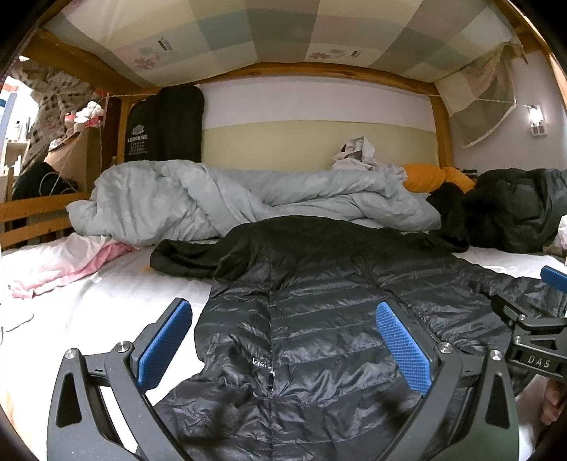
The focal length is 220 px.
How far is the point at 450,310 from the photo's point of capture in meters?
0.215

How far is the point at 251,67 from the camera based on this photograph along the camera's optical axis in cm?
92.8

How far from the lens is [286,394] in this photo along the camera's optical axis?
0.487 feet

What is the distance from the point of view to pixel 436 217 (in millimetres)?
761

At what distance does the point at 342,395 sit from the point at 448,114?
1.596m

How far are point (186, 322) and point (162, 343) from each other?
0.025 meters

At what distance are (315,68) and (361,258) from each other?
112.4 centimetres

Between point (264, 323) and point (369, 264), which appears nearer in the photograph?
point (264, 323)

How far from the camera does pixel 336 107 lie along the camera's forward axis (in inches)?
40.98

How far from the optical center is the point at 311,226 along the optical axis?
47.2 centimetres

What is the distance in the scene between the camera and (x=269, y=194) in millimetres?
786

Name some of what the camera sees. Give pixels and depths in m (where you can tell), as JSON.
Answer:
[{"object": "black quilted puffer jacket", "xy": [312, 319], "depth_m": 0.254}, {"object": "pale grey-green crumpled duvet", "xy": [220, 198], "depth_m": 0.680}, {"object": "white bed sheet", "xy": [106, 290], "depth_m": 0.332}, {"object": "orange pillow", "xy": [421, 177], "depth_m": 0.929}, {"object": "checked pastel cloth", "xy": [247, 32]}]

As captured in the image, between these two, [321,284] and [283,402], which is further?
[321,284]

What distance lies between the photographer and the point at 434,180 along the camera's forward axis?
0.909m

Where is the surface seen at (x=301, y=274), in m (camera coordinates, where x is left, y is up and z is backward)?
(-0.032, -0.065, -0.370)

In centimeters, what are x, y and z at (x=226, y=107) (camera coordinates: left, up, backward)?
(31.1, 71.2, -102.6)

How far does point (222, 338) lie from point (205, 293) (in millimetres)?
190

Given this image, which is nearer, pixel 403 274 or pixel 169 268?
pixel 403 274
